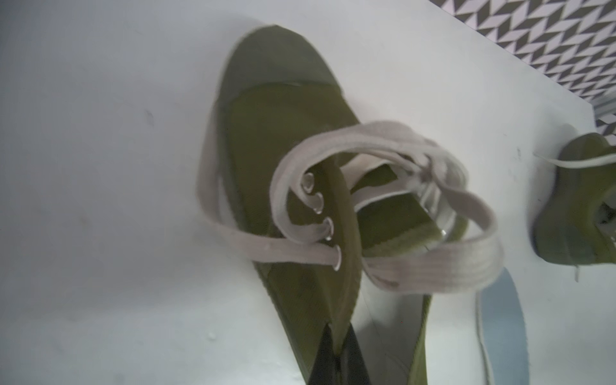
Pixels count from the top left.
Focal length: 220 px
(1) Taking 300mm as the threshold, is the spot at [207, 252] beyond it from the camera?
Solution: No.
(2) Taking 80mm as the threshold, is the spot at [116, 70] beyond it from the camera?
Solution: Yes.
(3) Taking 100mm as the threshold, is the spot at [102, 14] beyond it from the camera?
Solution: Yes.
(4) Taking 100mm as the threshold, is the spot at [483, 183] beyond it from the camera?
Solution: Yes.
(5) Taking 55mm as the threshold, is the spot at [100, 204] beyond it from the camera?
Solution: Yes.
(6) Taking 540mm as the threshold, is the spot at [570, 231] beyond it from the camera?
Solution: No.
